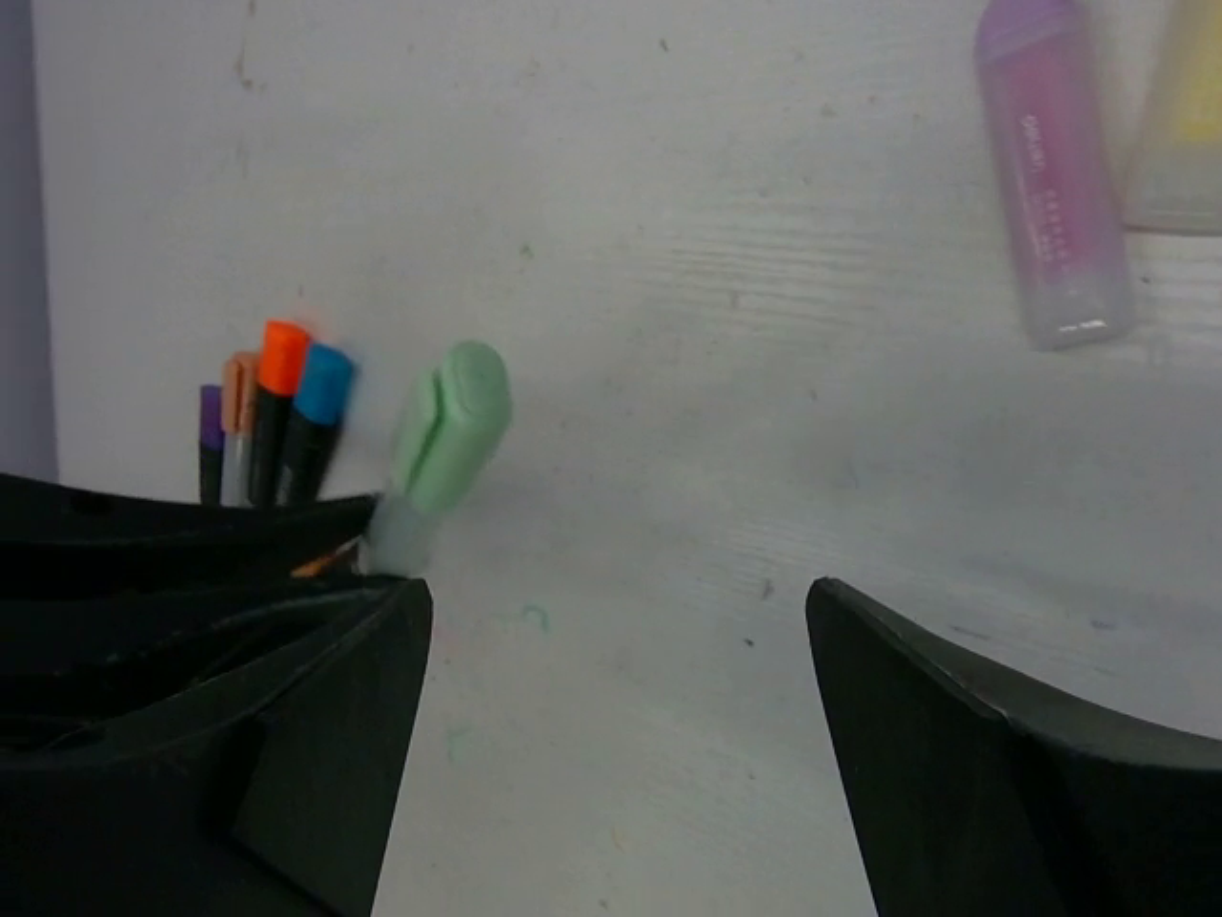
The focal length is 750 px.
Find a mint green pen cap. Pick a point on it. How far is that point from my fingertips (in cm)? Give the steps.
Where the fingertips would meet: pixel (619, 561), depth ≈ 14.9 cm
Mint green pen cap: pixel (461, 409), depth ≈ 15.0 cm
Ahead = object depth - fingertip depth = 15.0 - 14.9 = 0.1 cm
Right of the fingertips ≈ -3.1 cm
Down from the fingertips ≈ -3.0 cm
Distance = √(ahead² + right² + down²) = √(0.1² + (-3.1)² + (-3.0)²) = 4.3 cm
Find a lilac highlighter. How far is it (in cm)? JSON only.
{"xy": [1033, 46], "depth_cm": 18.0}
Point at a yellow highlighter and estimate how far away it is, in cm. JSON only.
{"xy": [1177, 163], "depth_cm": 16.7}
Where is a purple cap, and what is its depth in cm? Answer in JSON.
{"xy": [210, 392], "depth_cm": 42.9}
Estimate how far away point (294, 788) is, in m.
0.088
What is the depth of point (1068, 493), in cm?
19.5
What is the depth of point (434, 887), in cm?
37.5
